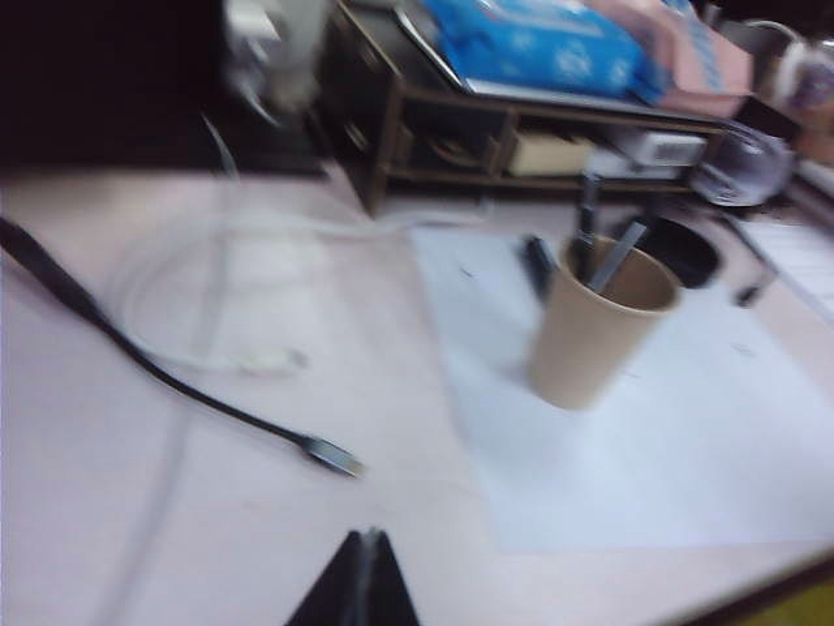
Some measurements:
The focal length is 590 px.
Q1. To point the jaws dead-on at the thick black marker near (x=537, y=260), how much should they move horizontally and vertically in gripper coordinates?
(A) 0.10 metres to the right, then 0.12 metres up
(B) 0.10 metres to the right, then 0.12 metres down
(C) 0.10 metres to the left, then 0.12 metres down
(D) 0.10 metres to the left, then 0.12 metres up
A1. B

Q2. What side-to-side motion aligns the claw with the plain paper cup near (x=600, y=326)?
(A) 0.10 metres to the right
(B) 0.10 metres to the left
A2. A

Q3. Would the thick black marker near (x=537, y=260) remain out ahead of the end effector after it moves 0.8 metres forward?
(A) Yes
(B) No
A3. B

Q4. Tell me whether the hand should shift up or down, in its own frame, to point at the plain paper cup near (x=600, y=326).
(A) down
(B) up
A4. A

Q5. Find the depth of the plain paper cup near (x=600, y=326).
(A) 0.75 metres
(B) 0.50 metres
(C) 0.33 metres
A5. C

